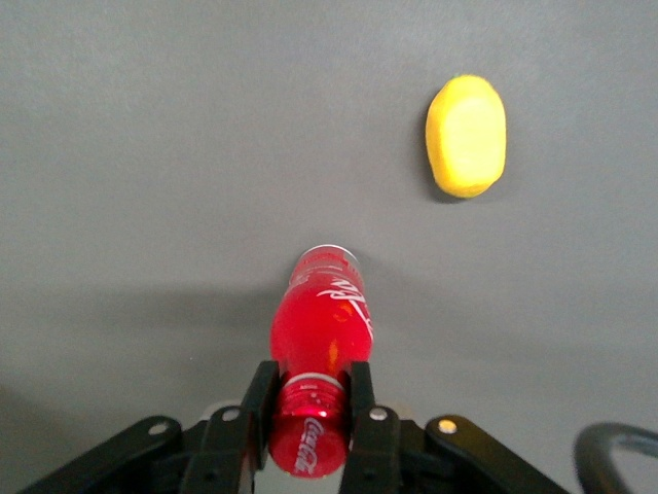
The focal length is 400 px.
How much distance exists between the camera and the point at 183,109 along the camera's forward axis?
0.961 ft

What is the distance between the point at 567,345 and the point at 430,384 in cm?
12.1

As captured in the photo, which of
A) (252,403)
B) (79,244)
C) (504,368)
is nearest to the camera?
(252,403)

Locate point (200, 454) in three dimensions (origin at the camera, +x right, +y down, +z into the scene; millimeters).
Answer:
(-30, 46, 88)

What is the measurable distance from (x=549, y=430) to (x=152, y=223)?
0.385m

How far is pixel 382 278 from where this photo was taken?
0.321 metres

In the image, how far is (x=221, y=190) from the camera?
30.5cm

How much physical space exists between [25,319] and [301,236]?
24.1cm

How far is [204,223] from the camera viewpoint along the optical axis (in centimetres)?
31.0

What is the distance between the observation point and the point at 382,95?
11.51 inches

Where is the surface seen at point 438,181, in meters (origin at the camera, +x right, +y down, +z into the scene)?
(0.076, -0.048, 0.288)

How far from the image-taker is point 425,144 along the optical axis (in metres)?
0.300

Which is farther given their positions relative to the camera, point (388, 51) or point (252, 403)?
point (388, 51)

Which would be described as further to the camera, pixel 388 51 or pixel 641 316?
pixel 641 316

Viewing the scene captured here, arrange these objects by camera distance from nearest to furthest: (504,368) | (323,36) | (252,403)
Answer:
(252,403), (323,36), (504,368)

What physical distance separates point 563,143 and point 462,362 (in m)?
0.194

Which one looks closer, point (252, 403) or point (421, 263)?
point (252, 403)

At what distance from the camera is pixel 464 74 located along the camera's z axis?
29.0 cm

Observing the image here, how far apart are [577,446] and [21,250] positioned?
50.5 centimetres

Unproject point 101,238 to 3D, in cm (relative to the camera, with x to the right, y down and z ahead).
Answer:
(-18.5, -0.7, 31.2)

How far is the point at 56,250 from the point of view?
313 mm

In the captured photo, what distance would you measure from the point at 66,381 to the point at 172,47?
28.8 centimetres

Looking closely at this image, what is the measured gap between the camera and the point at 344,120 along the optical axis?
29.6 cm
